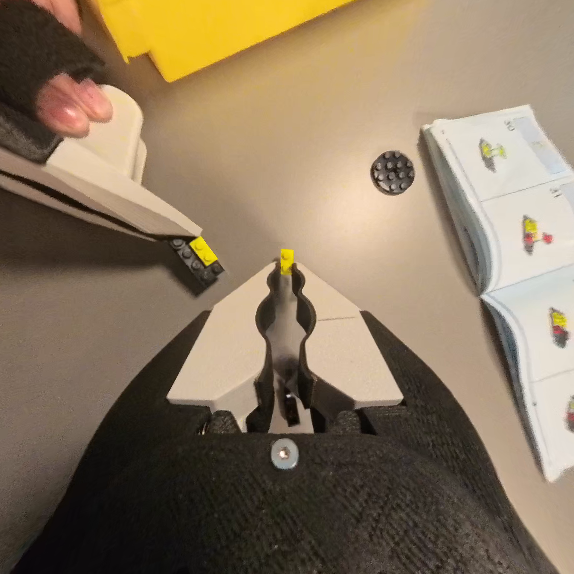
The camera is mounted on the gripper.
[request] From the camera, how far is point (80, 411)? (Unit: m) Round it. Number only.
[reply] 0.14
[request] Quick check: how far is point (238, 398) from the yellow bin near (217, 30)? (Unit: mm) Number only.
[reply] 210
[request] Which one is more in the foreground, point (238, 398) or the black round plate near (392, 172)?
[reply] point (238, 398)
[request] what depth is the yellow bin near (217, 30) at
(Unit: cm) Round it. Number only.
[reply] 15
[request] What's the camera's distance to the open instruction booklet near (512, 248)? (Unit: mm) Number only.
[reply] 165
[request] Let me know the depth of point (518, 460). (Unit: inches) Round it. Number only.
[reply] 7
